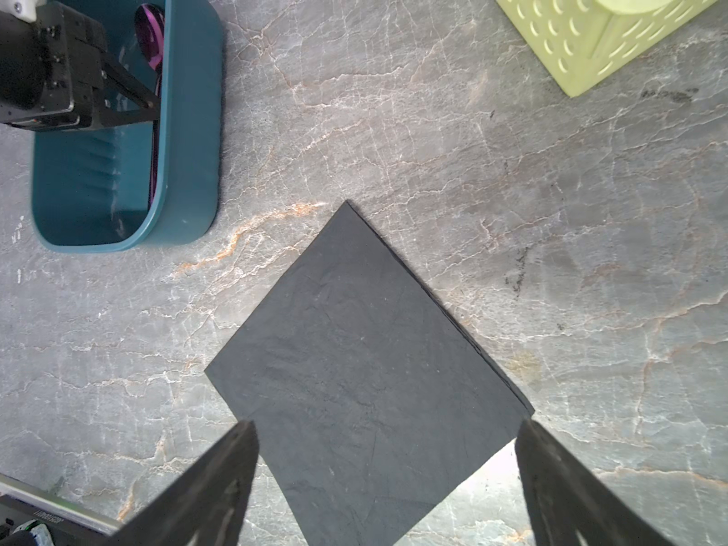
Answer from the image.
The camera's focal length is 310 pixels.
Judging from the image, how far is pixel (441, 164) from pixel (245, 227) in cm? 18.2 centimeters
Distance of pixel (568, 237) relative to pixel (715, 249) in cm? 7.6 centimeters
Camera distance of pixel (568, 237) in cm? 19.1 centimeters
